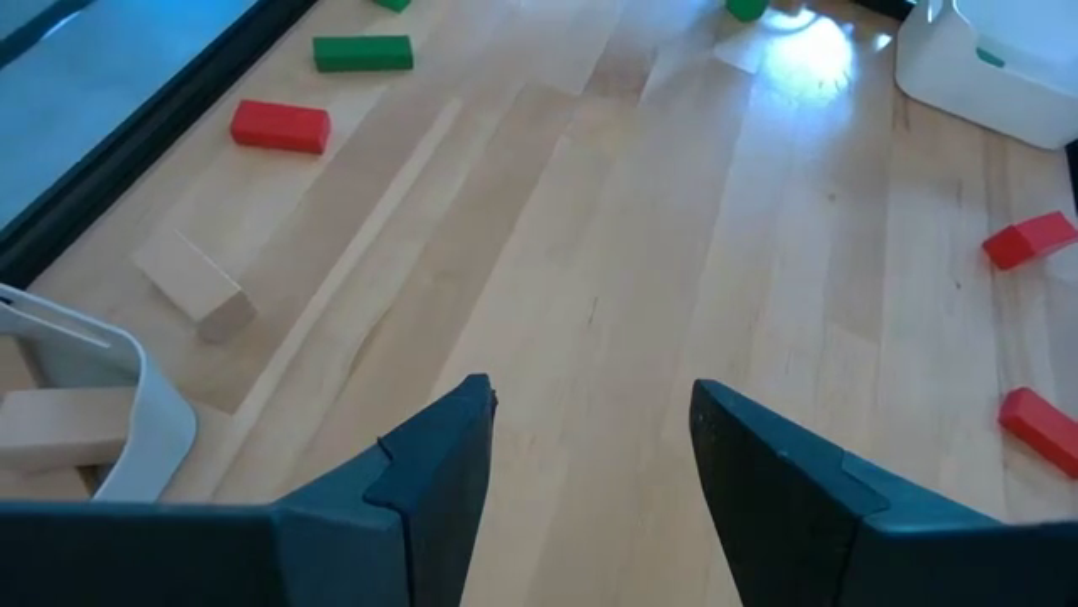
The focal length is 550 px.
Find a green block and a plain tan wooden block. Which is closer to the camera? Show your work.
Green block: pixel (361, 53), depth ≈ 43.2 cm
Plain tan wooden block: pixel (174, 263), depth ≈ 30.9 cm
Comparison: 30.9 < 43.2
Closer to the camera: plain tan wooden block
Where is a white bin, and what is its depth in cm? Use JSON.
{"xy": [986, 66], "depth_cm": 50.2}
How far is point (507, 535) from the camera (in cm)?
29.9
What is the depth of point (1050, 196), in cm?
52.0
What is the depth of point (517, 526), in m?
0.30
